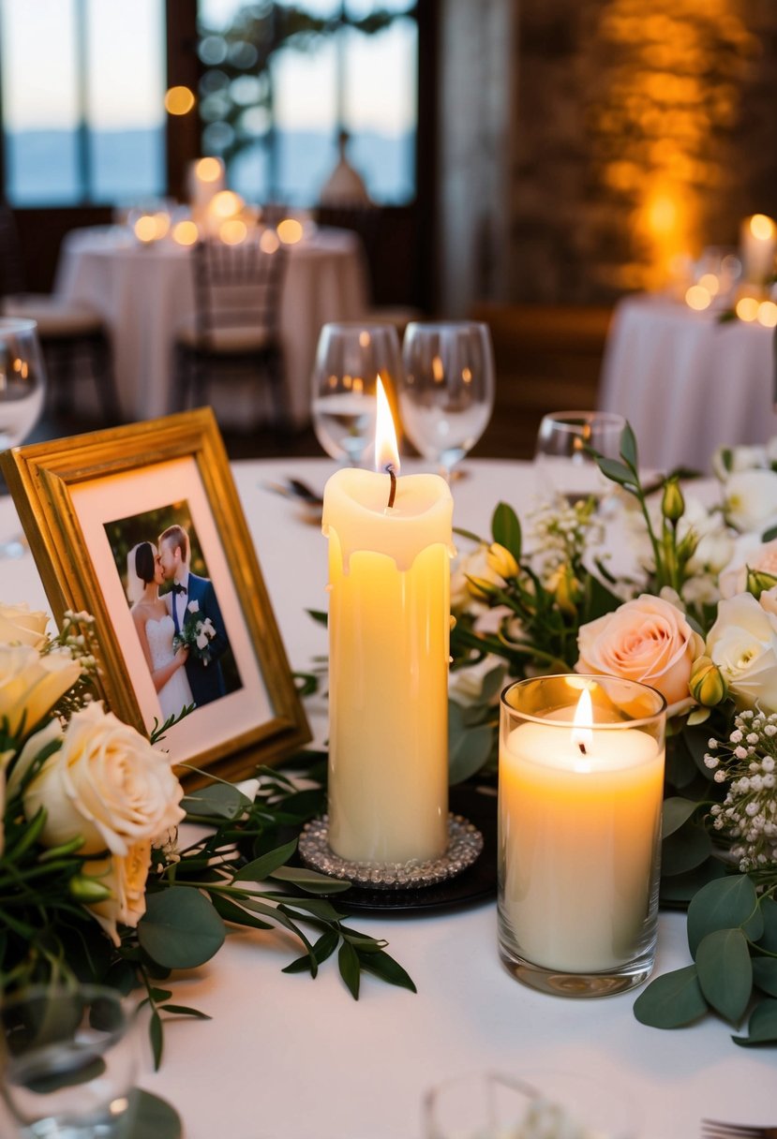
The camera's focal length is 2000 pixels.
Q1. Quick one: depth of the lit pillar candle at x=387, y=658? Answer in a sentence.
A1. That's 99.1 cm.

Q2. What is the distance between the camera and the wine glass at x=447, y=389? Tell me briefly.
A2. Roughly 163.3 cm from the viewpoint.

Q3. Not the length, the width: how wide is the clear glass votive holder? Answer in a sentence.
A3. My estimate is 7.5 cm.

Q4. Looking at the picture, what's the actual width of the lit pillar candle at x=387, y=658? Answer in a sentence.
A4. I'd estimate 5.8 cm.

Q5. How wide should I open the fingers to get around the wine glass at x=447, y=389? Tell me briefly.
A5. Something like 7.7 cm.

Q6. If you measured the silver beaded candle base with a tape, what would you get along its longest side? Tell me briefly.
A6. Around 9.2 cm long.

